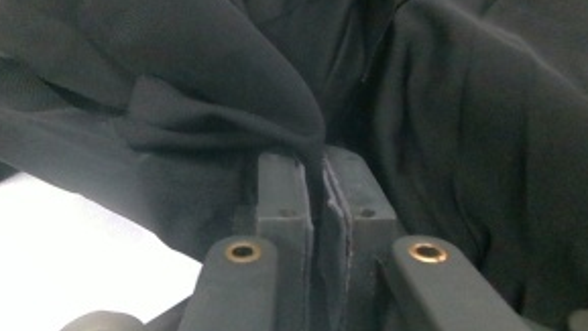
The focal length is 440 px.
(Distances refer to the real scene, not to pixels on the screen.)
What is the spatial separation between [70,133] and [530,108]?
0.138 metres

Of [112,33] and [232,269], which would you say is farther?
[112,33]

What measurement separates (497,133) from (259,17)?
82mm

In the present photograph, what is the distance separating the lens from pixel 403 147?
13.0 centimetres

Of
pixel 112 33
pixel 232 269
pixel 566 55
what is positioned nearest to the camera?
pixel 232 269

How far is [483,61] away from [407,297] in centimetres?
10.8

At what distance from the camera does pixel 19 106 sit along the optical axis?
0.437 feet

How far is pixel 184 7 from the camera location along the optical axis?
11.5cm

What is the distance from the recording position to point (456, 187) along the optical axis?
0.130 m

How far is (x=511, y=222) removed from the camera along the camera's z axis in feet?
0.402

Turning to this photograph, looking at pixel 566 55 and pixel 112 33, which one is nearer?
pixel 112 33

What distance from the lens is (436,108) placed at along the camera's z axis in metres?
0.147

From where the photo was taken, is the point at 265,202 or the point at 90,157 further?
the point at 90,157

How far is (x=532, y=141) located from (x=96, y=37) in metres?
0.135

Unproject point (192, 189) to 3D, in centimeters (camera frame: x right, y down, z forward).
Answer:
(-2.6, 0.6, 11.3)

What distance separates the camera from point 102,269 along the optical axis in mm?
132

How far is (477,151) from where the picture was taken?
14.1 centimetres

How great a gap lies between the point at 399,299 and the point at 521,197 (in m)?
0.084

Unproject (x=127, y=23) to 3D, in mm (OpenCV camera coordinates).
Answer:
(-47, -40, 121)

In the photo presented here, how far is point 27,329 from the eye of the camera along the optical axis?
124mm

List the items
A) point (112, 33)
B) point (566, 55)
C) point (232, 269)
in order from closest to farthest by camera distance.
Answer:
point (232, 269) < point (112, 33) < point (566, 55)

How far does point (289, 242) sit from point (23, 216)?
0.365 ft

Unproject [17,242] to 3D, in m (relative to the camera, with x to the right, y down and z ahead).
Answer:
(-0.089, 0.025, 0.137)
